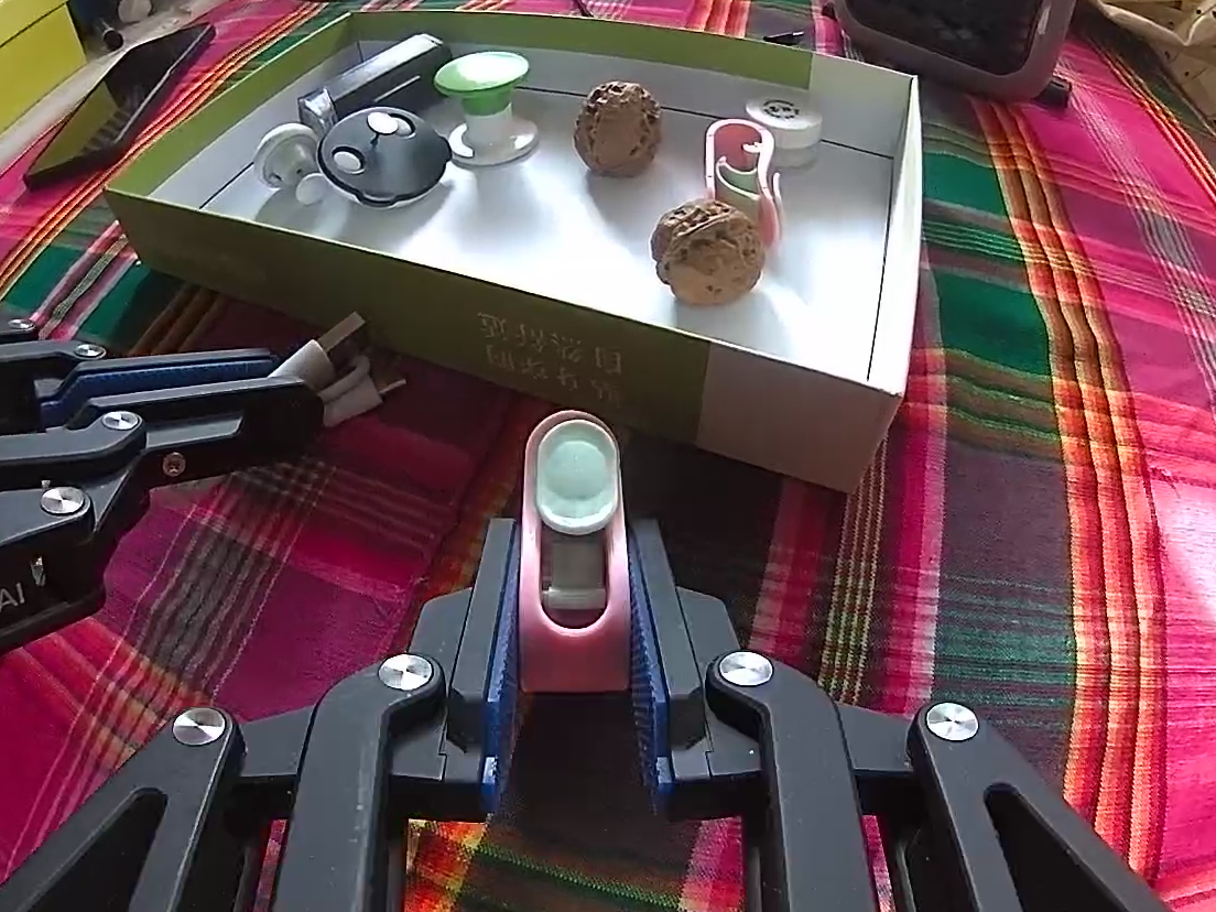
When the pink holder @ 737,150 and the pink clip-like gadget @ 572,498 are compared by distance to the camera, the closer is the pink clip-like gadget.
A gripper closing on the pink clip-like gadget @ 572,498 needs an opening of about 0.7 inches.
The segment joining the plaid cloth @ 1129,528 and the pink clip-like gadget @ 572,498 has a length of 5.6 inches.
